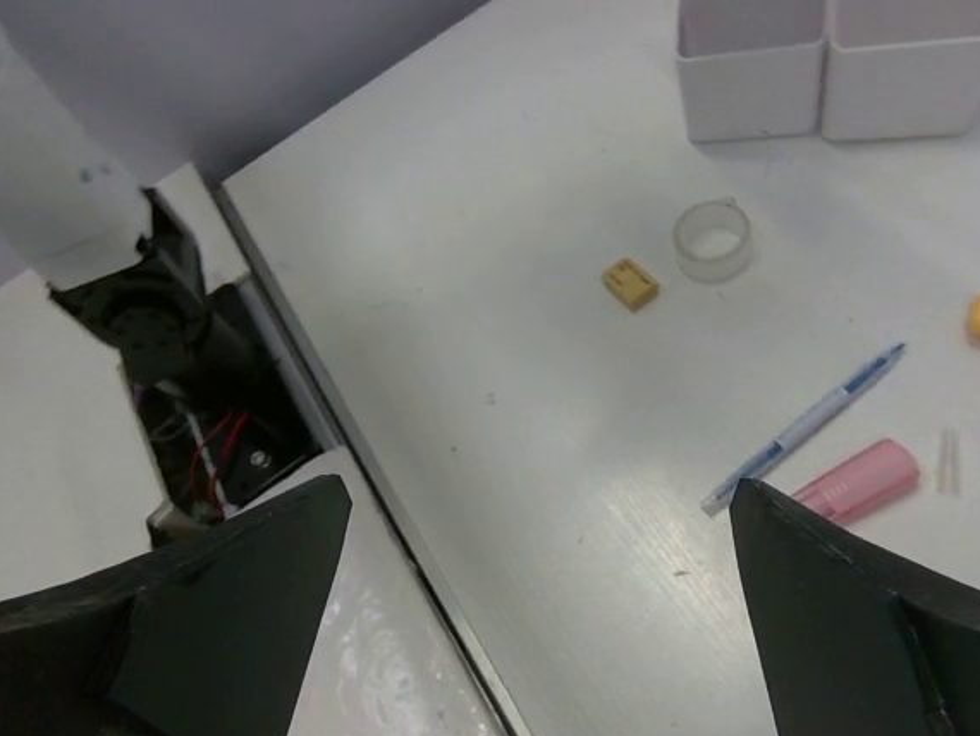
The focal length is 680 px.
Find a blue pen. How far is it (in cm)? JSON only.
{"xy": [869, 374], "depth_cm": 37.1}
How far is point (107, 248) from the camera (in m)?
0.346
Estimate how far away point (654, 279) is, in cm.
43.2
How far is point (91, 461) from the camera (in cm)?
50.6
